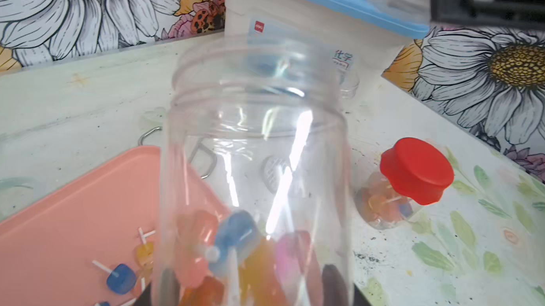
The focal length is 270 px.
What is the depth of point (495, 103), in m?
0.57
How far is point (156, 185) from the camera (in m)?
0.32
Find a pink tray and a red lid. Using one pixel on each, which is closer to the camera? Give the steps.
Pink tray: pixel (12, 292), depth ≈ 22.2 cm
Red lid: pixel (416, 168), depth ≈ 28.2 cm
Comparison: 22.2 < 28.2
Answer: pink tray
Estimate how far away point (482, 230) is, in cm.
38.0
